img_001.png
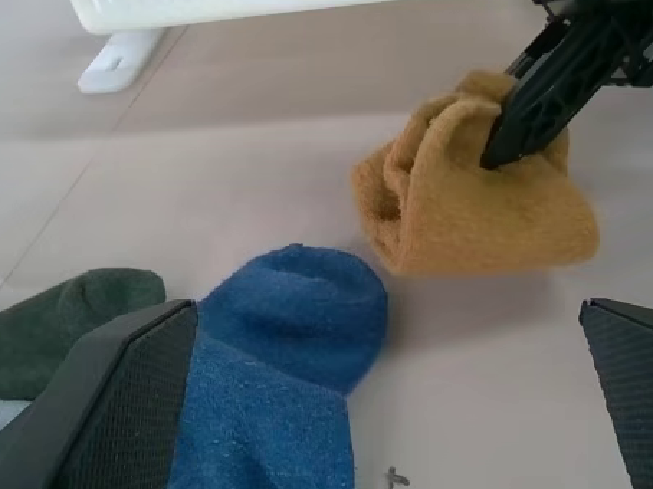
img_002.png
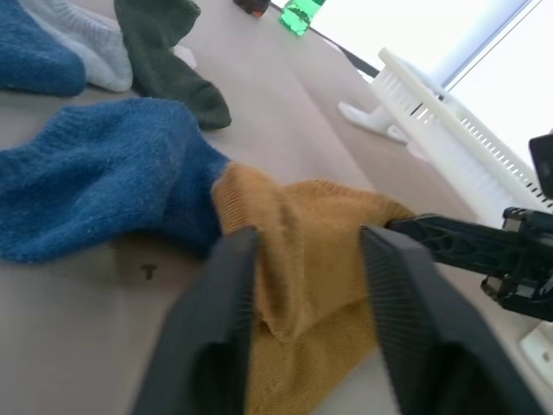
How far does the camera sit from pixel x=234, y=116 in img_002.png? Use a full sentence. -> Pixel x=234, y=116 in img_002.png lies at roughly 30.0 cm from the camera.
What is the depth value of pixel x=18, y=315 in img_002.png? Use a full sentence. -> Pixel x=18, y=315 in img_002.png is at a depth of 11.0 cm.
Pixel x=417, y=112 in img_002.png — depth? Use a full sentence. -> Pixel x=417, y=112 in img_002.png is at a depth of 36.4 cm.
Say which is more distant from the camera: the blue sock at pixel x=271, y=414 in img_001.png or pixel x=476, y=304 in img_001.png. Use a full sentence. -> From the camera's viewpoint, the farther of the blue sock at pixel x=271, y=414 in img_001.png and pixel x=476, y=304 in img_001.png is pixel x=476, y=304 in img_001.png.
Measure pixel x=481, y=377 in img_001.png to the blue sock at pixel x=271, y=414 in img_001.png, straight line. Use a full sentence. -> Measured in 3D, the distance from pixel x=481, y=377 in img_001.png to the blue sock at pixel x=271, y=414 in img_001.png is 8.0 cm.
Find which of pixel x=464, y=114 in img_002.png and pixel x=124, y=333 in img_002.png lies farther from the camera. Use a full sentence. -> Seen from the camera, of pixel x=464, y=114 in img_002.png and pixel x=124, y=333 in img_002.png the further one is pixel x=464, y=114 in img_002.png.
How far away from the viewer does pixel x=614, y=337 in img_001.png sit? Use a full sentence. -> The depth of pixel x=614, y=337 in img_001.png is 8.8 cm.
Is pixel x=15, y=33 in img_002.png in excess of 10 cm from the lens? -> Yep
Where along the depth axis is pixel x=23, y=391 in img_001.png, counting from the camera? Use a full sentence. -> The distance from the camera to pixel x=23, y=391 in img_001.png is 22.5 cm.
